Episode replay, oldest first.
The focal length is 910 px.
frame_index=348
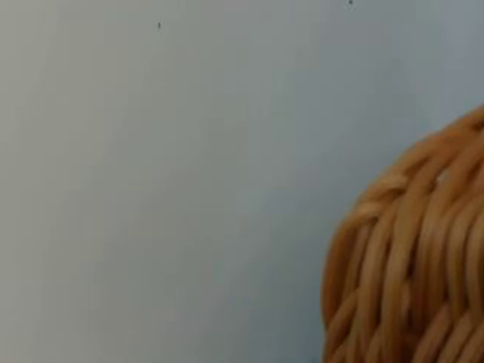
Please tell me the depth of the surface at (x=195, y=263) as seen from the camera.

Around 31.2 centimeters.

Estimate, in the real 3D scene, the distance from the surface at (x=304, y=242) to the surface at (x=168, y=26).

Roughly 11.1 centimeters in a straight line.

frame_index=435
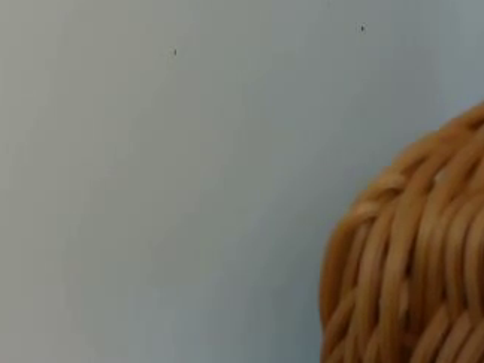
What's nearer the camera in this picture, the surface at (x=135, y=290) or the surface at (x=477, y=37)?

Pretty sure it's the surface at (x=135, y=290).

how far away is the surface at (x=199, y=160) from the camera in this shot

30.4 centimeters, roughly.

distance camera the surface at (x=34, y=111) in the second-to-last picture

25.6 centimeters, roughly.

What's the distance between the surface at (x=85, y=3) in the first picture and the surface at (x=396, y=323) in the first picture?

Close to 16.8 centimeters.

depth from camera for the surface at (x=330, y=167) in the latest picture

35.9 centimeters from the camera.

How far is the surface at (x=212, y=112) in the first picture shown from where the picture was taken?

30.9 centimeters, roughly.

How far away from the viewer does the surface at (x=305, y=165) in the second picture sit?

Around 34.6 centimeters.

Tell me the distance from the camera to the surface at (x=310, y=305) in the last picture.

I'd estimate 35.7 centimeters.

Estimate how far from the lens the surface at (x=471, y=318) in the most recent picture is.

Looks like 11.7 centimeters.

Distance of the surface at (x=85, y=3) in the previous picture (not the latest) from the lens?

Close to 26.4 centimeters.

